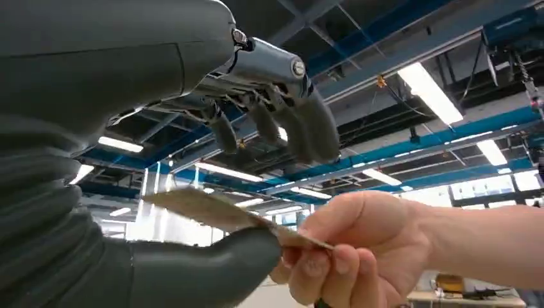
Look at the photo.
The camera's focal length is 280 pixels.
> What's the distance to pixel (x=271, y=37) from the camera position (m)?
~2.259 metres.
